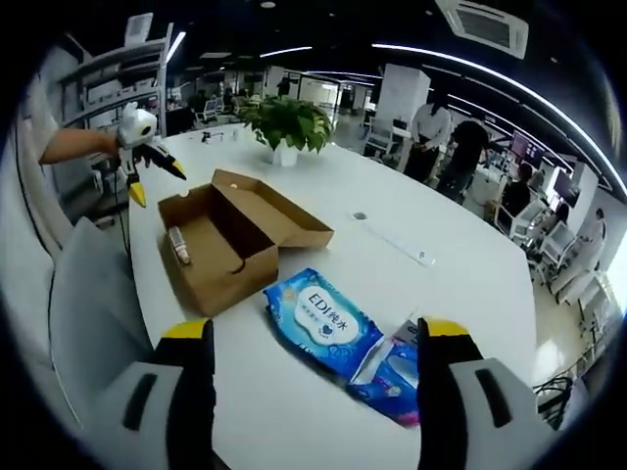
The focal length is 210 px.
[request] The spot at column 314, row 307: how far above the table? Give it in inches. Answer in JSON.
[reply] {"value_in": 1.5}
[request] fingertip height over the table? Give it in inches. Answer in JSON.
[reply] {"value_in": 7.6}
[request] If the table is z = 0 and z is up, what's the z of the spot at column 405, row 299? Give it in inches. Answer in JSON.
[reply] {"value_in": 0.0}
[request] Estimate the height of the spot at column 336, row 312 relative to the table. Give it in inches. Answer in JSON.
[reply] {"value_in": 1.4}
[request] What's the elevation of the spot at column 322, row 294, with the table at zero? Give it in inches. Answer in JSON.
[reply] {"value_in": 1.5}
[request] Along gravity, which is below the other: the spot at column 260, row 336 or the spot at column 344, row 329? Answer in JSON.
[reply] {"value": "spot at column 260, row 336"}
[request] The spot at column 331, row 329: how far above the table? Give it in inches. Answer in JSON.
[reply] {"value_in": 1.4}
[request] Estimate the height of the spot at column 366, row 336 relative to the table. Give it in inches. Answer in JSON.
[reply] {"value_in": 1.3}
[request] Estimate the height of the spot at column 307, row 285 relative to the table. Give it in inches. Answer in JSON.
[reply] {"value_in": 1.6}
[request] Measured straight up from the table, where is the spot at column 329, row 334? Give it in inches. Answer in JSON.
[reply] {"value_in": 1.4}
